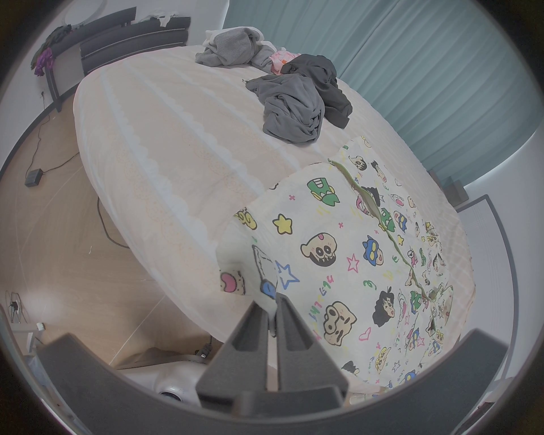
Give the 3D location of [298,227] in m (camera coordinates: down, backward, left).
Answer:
(0.010, -0.156, -0.029)

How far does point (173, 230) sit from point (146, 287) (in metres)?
0.492

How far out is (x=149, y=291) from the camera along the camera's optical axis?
0.382m

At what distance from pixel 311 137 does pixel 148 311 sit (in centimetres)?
66.3

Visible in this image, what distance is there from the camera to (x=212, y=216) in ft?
0.431

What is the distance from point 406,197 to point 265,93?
0.418 meters

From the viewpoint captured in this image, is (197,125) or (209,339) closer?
(197,125)

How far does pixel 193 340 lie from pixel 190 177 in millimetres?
542

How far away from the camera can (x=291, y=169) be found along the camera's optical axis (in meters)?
0.191

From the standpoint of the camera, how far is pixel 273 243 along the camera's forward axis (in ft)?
0.453

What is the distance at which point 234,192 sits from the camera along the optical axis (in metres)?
0.148

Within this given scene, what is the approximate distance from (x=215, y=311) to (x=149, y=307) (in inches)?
19.13

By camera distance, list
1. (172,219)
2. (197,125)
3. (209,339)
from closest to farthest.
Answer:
(172,219) < (197,125) < (209,339)

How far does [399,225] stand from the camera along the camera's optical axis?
0.252 meters

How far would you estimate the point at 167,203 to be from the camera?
12.2 centimetres

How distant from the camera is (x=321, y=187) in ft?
0.621

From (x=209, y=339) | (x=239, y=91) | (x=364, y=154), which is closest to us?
(x=239, y=91)

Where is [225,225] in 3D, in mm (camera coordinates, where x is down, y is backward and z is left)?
(8, -134, 43)

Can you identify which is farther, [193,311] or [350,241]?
[350,241]

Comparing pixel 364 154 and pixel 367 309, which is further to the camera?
pixel 364 154

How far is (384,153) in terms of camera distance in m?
0.395

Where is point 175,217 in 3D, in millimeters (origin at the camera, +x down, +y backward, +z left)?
(0, -121, 88)

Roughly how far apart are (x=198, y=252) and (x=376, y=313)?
0.727 feet
